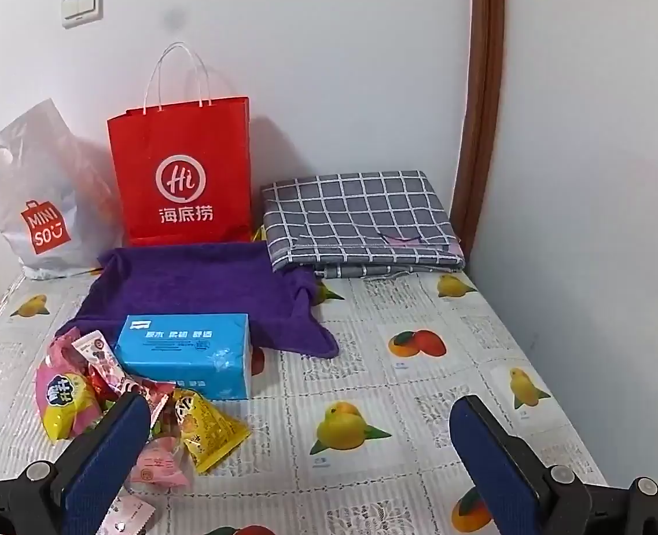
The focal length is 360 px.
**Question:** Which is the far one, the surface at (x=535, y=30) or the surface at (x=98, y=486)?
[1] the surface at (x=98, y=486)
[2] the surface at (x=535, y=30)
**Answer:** [2] the surface at (x=535, y=30)

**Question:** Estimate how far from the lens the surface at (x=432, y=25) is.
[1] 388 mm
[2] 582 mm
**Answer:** [2] 582 mm

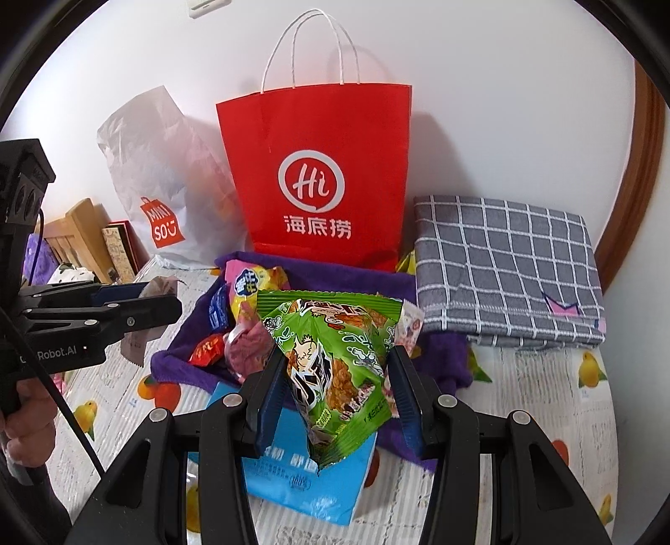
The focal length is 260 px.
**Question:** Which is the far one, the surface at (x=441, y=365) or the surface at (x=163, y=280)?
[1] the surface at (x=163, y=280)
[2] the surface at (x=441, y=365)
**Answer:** [2] the surface at (x=441, y=365)

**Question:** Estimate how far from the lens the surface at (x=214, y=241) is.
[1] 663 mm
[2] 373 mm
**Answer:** [2] 373 mm

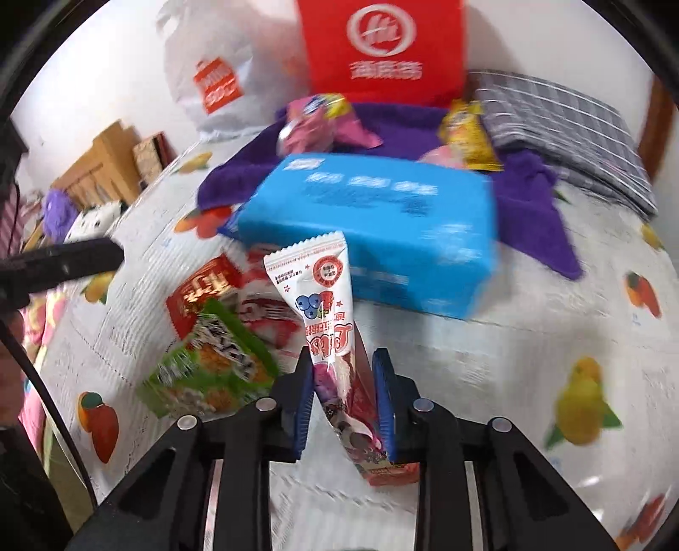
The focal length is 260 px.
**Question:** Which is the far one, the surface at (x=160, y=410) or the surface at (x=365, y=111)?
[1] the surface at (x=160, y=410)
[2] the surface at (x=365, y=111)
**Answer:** [2] the surface at (x=365, y=111)

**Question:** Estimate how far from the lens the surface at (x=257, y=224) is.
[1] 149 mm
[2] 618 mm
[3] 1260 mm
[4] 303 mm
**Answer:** [1] 149 mm

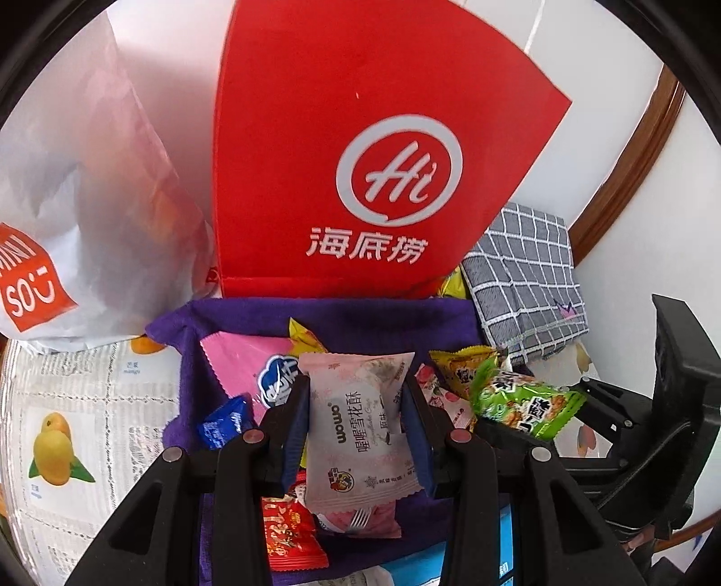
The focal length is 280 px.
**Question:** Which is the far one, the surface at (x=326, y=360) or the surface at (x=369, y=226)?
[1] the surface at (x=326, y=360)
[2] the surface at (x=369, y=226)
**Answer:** [2] the surface at (x=369, y=226)

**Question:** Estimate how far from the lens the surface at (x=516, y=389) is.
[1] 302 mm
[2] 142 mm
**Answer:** [2] 142 mm

